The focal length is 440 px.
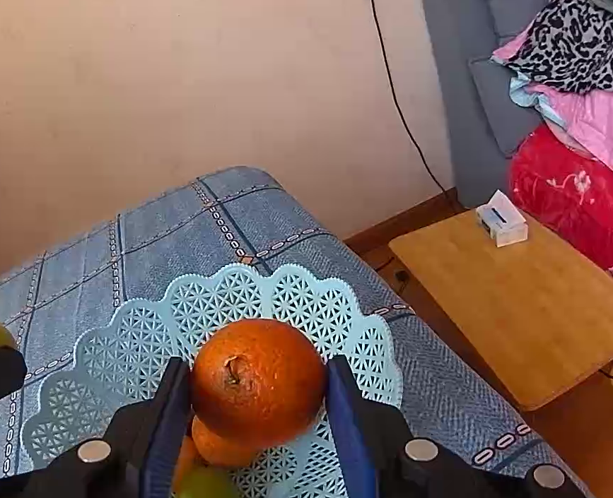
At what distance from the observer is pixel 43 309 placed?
0.424 m

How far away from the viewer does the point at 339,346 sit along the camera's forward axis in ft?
0.827

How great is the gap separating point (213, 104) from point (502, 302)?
0.917m

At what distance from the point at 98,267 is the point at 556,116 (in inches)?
47.60

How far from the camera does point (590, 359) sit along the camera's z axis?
2.274 feet

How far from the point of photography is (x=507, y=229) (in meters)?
0.982

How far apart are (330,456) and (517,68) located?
1.285 m

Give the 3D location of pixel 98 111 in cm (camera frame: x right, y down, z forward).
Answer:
(-55.9, -38.3, 104.9)

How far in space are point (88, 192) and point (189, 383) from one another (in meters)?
1.196

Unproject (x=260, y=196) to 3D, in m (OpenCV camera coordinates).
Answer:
(-0.052, -0.060, 0.489)

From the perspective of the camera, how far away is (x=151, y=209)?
0.549 metres

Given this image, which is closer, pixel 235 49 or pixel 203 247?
pixel 203 247

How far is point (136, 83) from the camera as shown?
1061 millimetres

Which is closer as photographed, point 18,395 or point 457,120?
point 18,395

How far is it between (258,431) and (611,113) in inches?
46.40

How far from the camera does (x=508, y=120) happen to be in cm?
124.1

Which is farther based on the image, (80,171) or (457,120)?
(457,120)

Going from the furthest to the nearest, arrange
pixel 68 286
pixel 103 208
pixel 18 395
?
pixel 103 208 → pixel 68 286 → pixel 18 395

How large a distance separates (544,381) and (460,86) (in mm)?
1012

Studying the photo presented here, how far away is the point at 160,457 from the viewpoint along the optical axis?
81 millimetres

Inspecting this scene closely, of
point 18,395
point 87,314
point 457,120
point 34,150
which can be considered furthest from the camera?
point 457,120

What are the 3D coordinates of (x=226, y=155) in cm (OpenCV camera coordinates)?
(-23.4, -28.0, 125.6)

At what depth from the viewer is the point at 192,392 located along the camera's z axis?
0.368 ft
